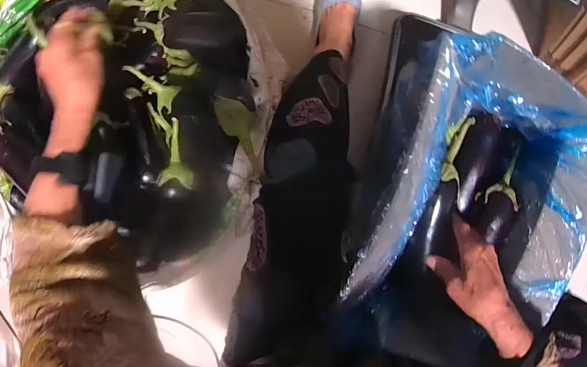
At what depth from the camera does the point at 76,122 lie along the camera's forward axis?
310mm

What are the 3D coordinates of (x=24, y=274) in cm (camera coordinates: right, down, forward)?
(-24.0, 9.4, 24.4)

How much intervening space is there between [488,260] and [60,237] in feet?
1.468

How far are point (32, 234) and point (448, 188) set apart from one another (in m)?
0.469

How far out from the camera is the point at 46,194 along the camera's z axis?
27.6 centimetres

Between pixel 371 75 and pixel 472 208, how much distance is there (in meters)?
0.342

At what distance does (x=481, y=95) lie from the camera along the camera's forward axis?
1.198 ft

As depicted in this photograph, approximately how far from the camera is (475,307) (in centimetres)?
32.7

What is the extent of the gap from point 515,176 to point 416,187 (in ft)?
0.778

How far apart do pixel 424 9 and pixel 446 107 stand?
448mm

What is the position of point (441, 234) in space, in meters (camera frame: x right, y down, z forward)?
(0.197, 0.069, 0.426)

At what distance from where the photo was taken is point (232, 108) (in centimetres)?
38.1

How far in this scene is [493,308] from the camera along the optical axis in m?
0.314

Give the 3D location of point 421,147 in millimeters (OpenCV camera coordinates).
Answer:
(126, -32, 322)

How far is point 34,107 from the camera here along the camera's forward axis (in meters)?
0.473

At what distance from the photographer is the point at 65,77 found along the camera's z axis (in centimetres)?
30.0

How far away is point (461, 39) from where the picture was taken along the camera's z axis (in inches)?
12.01

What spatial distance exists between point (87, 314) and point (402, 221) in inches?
12.53
